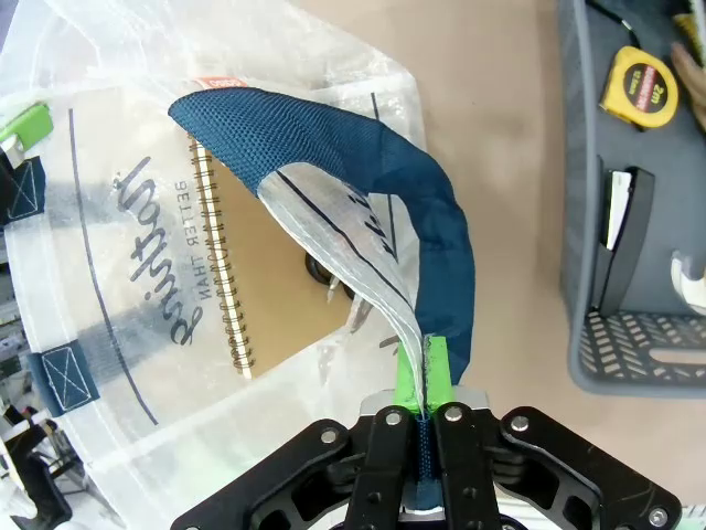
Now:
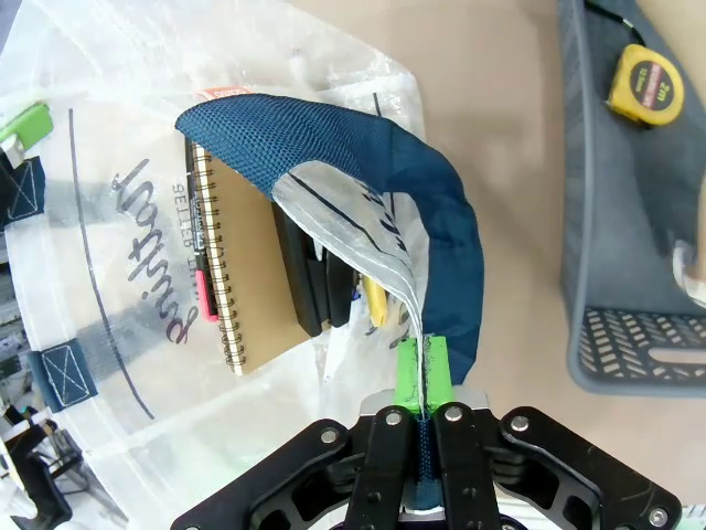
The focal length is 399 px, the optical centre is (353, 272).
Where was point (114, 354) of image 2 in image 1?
[116, 357]
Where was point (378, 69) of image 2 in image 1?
[377, 68]
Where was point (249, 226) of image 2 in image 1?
[250, 227]
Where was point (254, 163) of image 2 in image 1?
moved
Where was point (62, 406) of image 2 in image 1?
[62, 410]
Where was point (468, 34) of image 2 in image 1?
[469, 34]
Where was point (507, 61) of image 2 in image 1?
[508, 61]
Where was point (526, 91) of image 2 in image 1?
[527, 91]
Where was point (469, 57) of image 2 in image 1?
[470, 57]
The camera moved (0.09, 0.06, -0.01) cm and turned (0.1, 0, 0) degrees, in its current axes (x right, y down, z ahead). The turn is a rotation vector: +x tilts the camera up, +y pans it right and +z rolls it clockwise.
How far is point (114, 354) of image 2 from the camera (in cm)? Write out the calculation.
In image 1: (116, 357)
Lens distortion: too large to triangulate
Depth ~ 23.8 cm
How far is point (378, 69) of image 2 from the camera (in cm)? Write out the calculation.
In image 1: (377, 68)
Lens distortion: too large to triangulate
Depth ~ 31.6 cm
